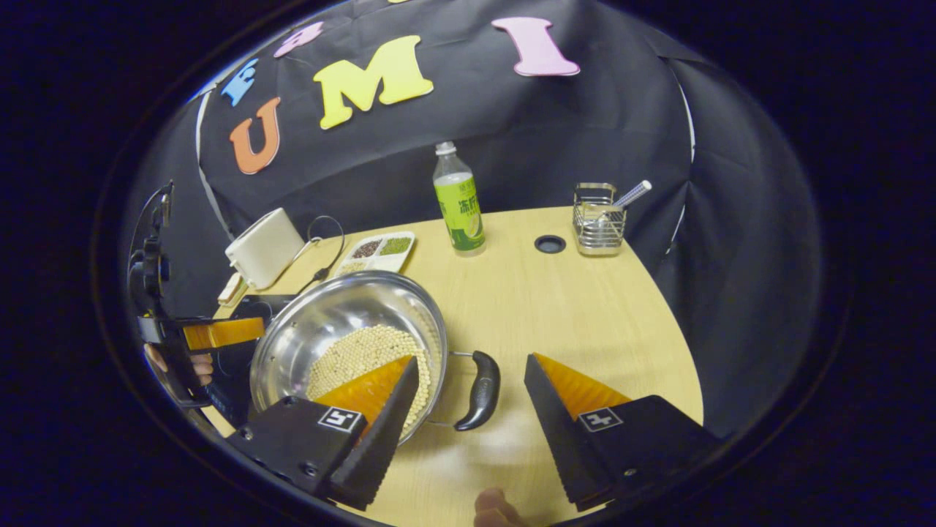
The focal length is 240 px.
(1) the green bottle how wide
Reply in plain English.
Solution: Width-wise, the green bottle comes in at 6.1 cm.
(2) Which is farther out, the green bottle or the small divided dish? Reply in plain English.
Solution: Comparing how far the green bottle and the small divided dish are from the camera, the farther is the small divided dish.
